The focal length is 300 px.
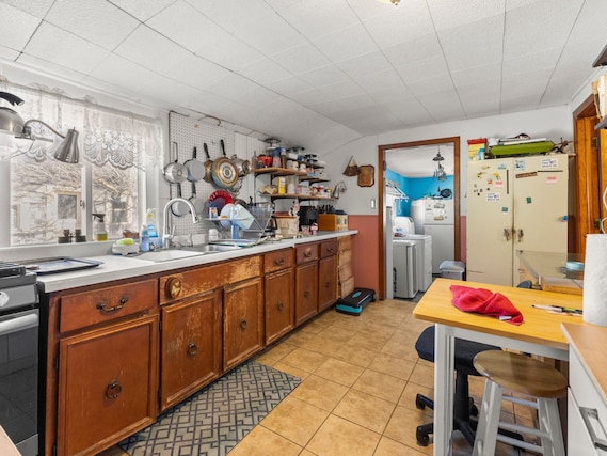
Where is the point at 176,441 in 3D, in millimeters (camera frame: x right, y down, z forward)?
(-668, 1120, 1537)

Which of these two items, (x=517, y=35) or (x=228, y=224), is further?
(x=228, y=224)

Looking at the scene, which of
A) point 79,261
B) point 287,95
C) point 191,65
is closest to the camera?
point 79,261

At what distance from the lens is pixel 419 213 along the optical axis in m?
6.50

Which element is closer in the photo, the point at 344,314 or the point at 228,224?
the point at 228,224

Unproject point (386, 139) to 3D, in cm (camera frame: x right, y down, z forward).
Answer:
(110, -118, 396)

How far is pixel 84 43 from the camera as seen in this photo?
1.66m

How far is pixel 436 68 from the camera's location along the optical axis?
7.52 feet

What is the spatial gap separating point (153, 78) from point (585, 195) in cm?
378

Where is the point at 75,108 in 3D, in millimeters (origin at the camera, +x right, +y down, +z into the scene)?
(-1507, -788, 1917)

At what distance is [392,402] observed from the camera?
1903 millimetres

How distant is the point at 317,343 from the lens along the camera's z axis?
2.71m

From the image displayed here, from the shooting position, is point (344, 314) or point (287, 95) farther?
point (344, 314)

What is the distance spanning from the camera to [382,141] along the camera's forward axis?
3.99 m

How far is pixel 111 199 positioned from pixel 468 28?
2656 millimetres

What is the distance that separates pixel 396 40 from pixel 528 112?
2.28 m

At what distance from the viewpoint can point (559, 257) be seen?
7.09 feet

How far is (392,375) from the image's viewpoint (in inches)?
87.0

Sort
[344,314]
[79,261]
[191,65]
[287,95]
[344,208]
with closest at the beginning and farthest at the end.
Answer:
[79,261] → [191,65] → [287,95] → [344,314] → [344,208]

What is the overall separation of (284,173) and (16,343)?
2.79 metres

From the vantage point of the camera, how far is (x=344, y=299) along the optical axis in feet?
11.7

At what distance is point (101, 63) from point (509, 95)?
337 centimetres

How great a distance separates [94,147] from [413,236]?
14.3 feet
